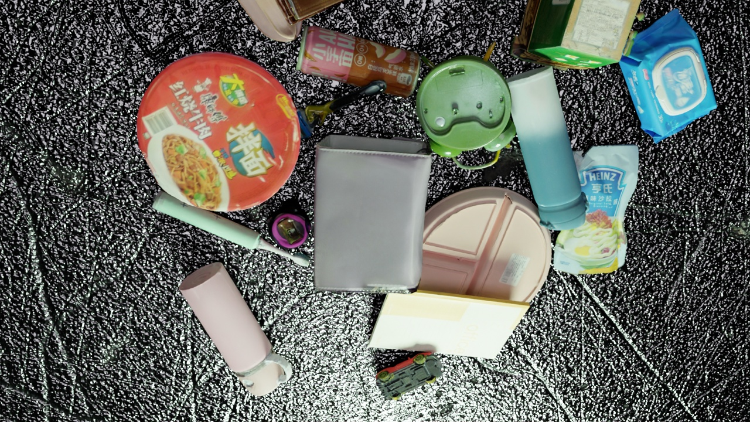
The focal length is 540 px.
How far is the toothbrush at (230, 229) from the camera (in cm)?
73.5
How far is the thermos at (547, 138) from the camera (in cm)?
71.9
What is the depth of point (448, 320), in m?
0.790
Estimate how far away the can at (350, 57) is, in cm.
66.6
